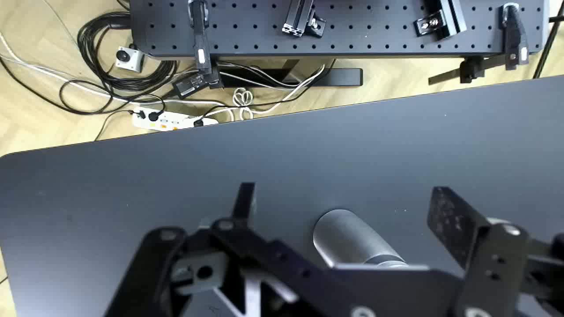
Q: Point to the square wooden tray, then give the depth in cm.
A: square wooden tray not found
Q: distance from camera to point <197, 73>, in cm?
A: 124.4 cm
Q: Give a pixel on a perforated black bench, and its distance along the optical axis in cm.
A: <365, 26>, 50.9 cm
